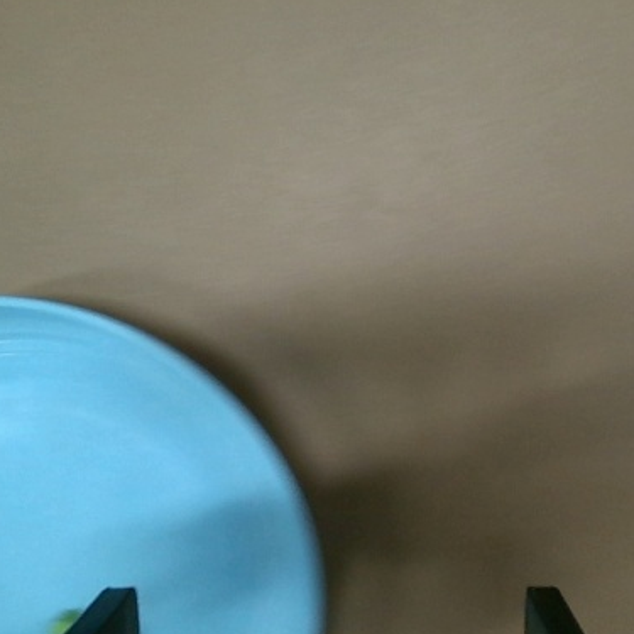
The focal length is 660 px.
1. need to line up on the blue plate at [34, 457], how much each way
Round it.
Shift 11 cm to the left and 2 cm up.
2. How far forward must the end effector still travel before its fingertips draw level with the blue plate? Round it.
About 6 cm, forward only.
